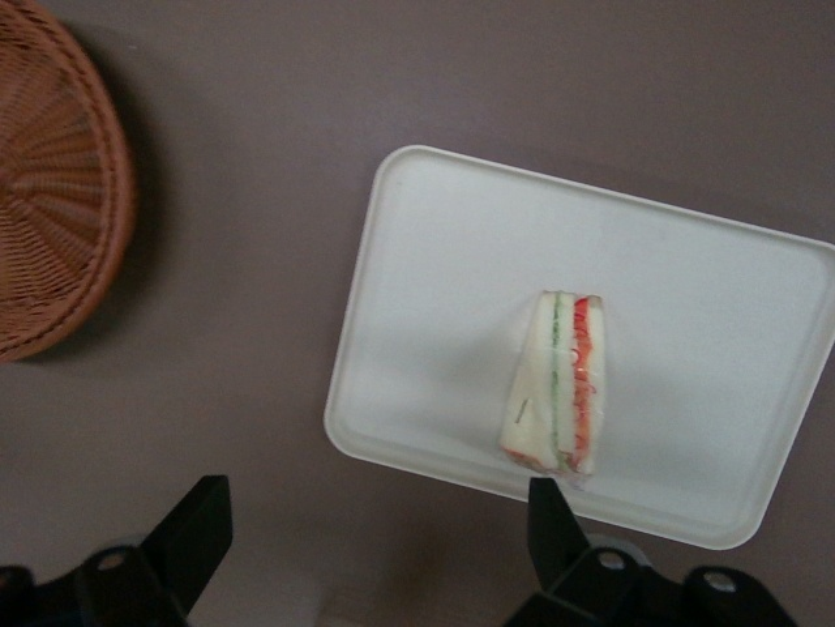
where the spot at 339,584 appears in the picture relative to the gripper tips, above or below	below
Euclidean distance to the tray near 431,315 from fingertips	26.5 cm
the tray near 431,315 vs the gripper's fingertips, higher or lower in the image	higher
